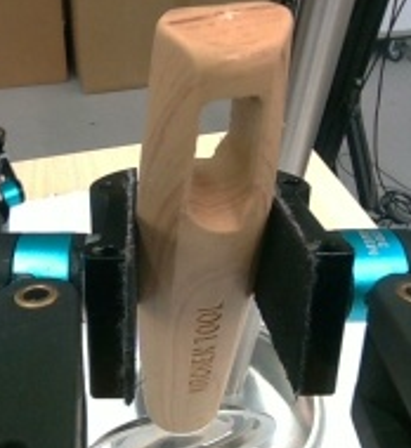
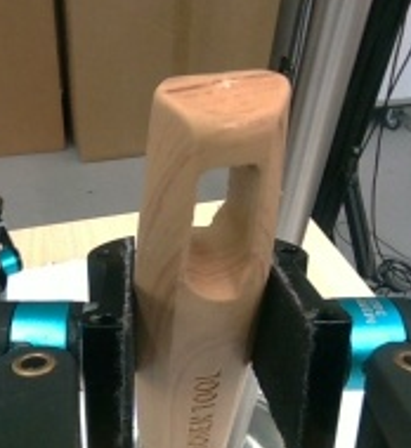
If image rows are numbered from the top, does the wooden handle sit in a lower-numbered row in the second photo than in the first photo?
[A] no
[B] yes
A
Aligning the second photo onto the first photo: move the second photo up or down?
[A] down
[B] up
B
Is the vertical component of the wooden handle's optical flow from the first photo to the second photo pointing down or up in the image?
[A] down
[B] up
A
